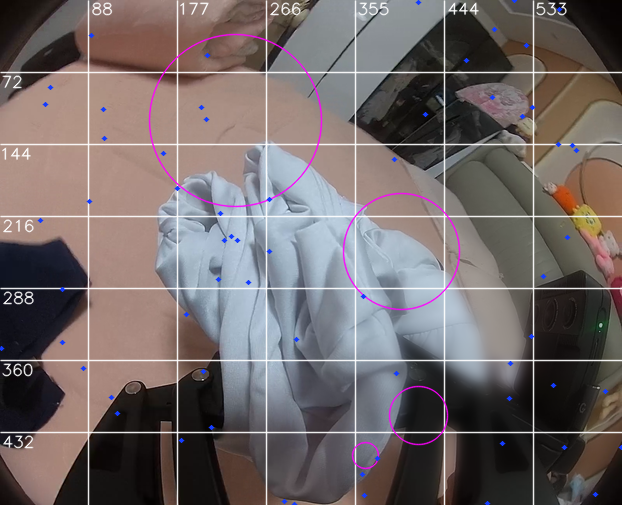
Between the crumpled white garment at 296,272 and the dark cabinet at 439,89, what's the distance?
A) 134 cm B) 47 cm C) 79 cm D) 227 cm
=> D
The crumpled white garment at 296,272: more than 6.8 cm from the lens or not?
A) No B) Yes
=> B
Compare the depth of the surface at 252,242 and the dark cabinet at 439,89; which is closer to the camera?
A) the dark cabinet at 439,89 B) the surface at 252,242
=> B
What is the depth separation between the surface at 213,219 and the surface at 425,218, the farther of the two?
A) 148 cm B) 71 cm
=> B
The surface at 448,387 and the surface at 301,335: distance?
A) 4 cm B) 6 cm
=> B
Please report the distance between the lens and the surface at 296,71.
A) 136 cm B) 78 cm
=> A
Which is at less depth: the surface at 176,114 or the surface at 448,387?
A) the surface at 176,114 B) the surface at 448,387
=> B
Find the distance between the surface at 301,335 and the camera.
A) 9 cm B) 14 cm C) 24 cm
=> A
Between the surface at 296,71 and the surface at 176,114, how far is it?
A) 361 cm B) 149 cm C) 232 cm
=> B
